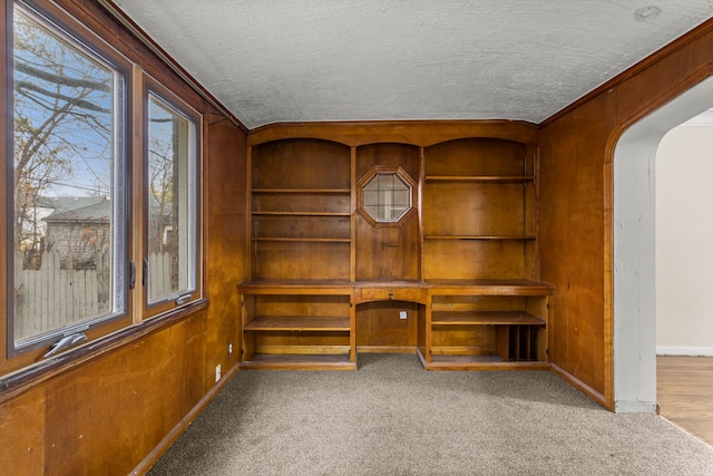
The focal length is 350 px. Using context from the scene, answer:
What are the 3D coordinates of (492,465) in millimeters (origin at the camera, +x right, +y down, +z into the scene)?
(806, 1343, 2084)

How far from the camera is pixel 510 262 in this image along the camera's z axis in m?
3.99

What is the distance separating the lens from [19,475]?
1.31 meters

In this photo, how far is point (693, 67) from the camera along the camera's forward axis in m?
2.04

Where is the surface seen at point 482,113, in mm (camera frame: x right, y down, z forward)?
(1218, -1202, 3398)

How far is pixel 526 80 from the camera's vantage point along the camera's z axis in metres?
2.66

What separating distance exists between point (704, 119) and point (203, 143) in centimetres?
510

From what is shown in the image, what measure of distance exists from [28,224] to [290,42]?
1.59 meters

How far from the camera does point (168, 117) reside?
243cm

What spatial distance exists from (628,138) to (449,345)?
257 centimetres

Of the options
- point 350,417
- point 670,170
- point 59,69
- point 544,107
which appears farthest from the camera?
point 670,170

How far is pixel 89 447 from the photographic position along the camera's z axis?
1.64 metres

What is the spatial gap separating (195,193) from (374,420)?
217 cm

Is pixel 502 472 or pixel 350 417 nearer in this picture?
pixel 502 472

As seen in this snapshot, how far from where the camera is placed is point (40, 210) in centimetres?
147

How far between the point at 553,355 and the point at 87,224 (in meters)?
3.92

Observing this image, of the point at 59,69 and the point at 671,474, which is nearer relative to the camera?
the point at 59,69

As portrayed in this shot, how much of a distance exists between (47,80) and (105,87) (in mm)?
354

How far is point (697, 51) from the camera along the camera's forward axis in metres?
2.01

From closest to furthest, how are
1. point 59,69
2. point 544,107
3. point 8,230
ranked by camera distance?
point 8,230, point 59,69, point 544,107

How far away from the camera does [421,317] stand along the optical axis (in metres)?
3.86

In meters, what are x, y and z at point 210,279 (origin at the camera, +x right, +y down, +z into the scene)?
(-1.20, 0.34, 2.88)
